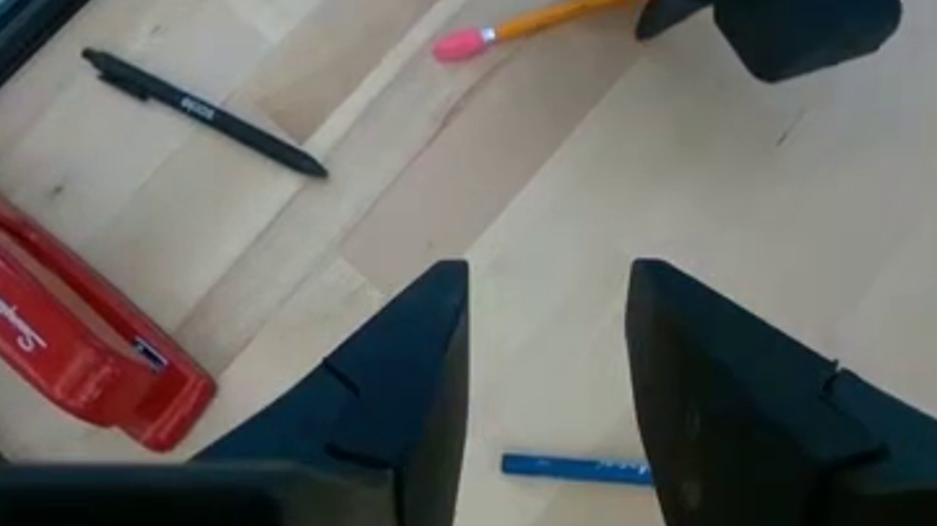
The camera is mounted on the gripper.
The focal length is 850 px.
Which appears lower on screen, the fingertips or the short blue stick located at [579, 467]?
the short blue stick located at [579, 467]
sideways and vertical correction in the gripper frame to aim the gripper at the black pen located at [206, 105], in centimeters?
14.0 cm to the left, 5.7 cm down
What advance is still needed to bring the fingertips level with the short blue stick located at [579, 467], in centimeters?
18.5 cm
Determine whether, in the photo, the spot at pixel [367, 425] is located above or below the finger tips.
below
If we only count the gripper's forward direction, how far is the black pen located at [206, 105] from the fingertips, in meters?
0.300 m
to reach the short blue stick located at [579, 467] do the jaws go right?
yep
